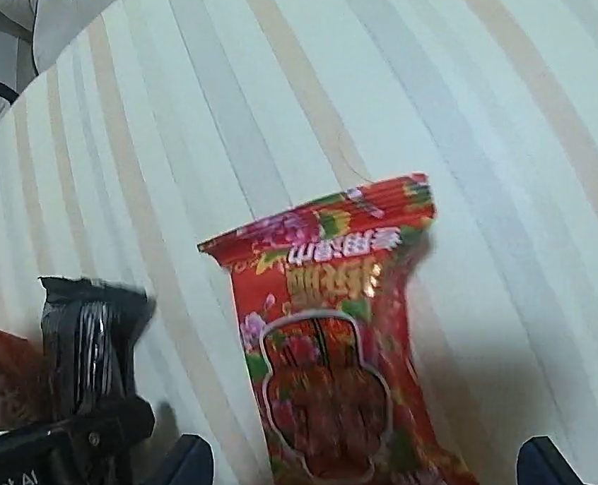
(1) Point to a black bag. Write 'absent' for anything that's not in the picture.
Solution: (91, 344)
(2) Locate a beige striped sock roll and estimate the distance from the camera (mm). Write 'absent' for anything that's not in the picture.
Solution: absent
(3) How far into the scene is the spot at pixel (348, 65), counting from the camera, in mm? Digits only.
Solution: 175
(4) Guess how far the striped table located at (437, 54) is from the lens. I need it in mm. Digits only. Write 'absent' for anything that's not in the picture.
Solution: 162
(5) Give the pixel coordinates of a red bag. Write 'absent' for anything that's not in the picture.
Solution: (346, 352)
